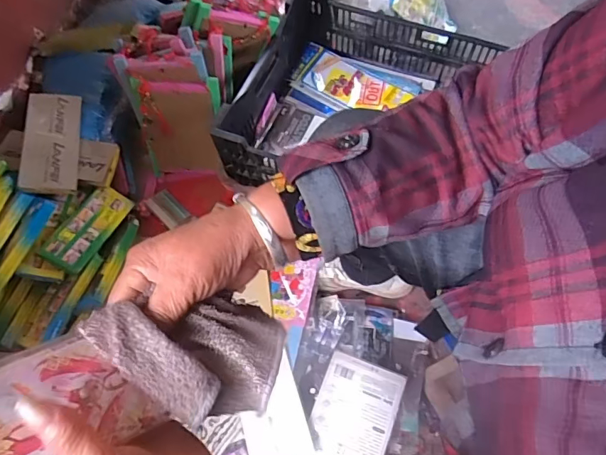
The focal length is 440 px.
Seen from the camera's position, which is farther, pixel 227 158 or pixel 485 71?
pixel 227 158

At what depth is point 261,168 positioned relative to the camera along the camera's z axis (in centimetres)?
83.4

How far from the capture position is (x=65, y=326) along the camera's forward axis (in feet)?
2.47

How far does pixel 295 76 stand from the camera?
997 mm

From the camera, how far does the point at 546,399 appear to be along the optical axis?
0.24m

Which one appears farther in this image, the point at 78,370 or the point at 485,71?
the point at 485,71

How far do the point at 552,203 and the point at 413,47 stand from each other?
773 mm

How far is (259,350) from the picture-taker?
291 millimetres

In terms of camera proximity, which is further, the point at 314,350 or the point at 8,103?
the point at 8,103

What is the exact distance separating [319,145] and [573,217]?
169 mm

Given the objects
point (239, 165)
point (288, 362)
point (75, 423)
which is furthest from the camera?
point (239, 165)

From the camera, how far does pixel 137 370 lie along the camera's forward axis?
0.27m

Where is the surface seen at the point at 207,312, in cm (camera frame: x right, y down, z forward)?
(-6.5, 5.8, 30.2)

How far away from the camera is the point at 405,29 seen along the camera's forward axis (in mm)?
902

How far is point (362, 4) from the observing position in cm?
95.9

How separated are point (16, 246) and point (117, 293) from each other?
0.57 m

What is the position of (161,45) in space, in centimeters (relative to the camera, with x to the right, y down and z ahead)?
(-26.1, -33.7, 82.0)

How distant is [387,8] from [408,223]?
29.96 inches

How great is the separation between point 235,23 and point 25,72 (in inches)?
18.03

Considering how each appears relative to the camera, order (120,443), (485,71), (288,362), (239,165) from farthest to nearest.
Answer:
1. (239,165)
2. (288,362)
3. (485,71)
4. (120,443)

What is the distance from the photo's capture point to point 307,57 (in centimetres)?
100.5

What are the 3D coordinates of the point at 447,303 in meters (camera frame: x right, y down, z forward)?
(0.144, 0.076, 0.442)

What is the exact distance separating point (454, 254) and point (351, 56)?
0.73 metres
